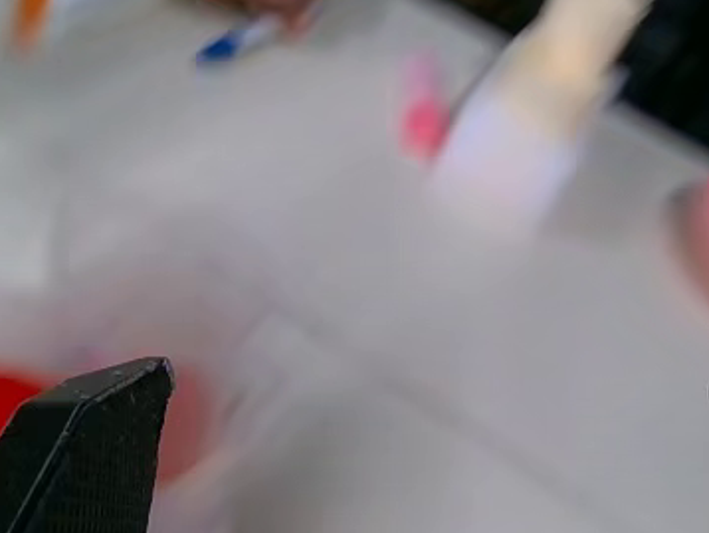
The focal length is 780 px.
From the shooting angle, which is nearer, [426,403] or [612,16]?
[426,403]

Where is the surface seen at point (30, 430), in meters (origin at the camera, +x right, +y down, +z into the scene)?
(-0.031, 0.016, 0.073)

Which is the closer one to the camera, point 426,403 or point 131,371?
point 131,371

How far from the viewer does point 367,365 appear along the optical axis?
367 mm

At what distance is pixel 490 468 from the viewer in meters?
0.346

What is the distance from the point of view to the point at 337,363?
0.361m

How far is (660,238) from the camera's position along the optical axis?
1.781 ft

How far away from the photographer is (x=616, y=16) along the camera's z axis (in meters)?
0.495

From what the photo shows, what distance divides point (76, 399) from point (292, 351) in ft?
0.914

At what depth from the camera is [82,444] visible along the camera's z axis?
73 millimetres

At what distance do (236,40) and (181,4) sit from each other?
2.14 inches

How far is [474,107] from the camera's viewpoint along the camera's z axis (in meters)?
0.477

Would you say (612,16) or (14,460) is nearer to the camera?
(14,460)

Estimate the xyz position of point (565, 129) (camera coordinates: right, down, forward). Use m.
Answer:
(0.120, -0.077, 0.467)

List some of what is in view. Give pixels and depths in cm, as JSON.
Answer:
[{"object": "blue pen", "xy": [228, 42], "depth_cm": 52.2}]

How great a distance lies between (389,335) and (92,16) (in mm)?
287

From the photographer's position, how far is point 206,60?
20.10 inches

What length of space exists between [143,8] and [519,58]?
24.6 cm
